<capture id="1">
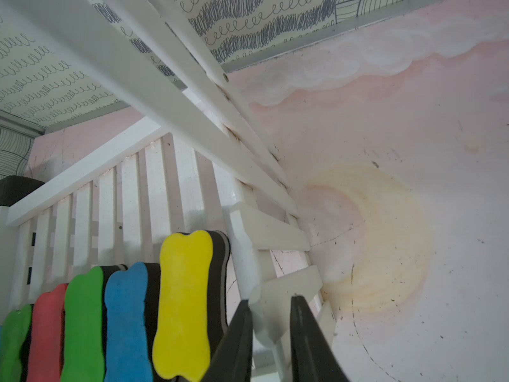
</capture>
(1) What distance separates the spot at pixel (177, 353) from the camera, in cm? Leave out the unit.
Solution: 11.1
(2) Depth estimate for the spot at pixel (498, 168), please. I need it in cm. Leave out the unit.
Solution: 18.9
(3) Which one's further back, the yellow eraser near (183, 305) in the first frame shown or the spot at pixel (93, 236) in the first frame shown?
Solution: spot at pixel (93, 236) in the first frame shown
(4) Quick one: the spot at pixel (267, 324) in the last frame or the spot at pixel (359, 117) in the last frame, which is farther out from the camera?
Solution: spot at pixel (359, 117) in the last frame
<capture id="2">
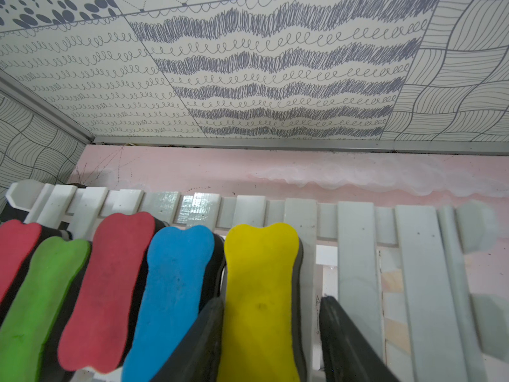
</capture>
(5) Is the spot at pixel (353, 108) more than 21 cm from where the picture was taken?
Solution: yes
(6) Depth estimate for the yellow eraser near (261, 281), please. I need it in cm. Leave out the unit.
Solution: 9.5
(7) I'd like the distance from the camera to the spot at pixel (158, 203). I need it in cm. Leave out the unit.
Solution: 15.3
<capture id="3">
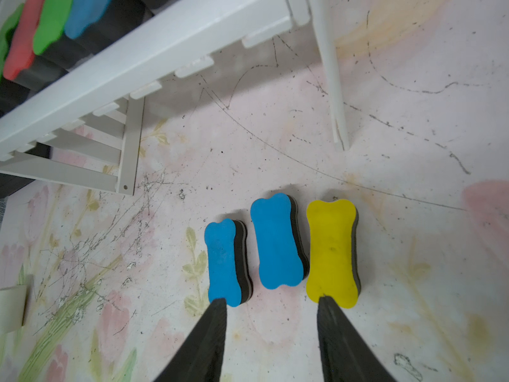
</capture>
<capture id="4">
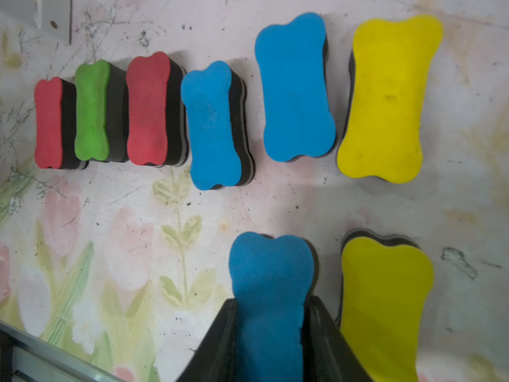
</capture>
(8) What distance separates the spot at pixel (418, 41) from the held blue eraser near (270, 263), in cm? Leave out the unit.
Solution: 11.2
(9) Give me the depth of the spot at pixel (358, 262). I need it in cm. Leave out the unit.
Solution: 10.2
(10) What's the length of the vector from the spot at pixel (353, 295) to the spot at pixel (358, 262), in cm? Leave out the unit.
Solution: 1.6
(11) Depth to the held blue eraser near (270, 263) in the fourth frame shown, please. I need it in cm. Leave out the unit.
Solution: 9.0
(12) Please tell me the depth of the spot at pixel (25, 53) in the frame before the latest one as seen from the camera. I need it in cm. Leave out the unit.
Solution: 13.4
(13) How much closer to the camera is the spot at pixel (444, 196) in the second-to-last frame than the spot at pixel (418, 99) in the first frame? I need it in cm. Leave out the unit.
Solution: 9.0
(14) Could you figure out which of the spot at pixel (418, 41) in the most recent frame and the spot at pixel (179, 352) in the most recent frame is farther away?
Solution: spot at pixel (179, 352) in the most recent frame
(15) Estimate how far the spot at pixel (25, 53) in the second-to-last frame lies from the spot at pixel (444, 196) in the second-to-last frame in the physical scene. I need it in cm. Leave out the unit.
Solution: 28.2
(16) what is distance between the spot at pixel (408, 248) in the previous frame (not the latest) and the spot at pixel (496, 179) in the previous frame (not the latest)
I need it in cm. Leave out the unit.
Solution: 6.9
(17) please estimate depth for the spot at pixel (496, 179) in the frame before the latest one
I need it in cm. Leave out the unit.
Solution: 13.1
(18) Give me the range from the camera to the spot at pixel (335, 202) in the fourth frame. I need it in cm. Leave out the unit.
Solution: 12.3
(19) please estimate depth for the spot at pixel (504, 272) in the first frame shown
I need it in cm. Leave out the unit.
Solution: 17.2
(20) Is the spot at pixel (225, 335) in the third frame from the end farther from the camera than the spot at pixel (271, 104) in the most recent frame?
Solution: no
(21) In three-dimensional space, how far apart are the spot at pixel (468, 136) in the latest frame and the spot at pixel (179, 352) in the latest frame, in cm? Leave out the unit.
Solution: 22.8
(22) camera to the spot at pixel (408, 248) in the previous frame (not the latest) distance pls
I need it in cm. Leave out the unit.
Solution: 14.8
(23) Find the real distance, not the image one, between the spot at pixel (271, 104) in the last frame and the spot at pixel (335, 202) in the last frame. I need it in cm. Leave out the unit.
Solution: 6.4
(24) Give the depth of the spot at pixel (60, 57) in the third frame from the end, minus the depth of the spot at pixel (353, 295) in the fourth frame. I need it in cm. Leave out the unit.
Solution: 32.1
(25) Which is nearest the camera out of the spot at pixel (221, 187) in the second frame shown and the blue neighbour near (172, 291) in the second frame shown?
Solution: blue neighbour near (172, 291) in the second frame shown
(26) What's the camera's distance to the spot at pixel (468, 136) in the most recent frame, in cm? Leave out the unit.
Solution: 9.8
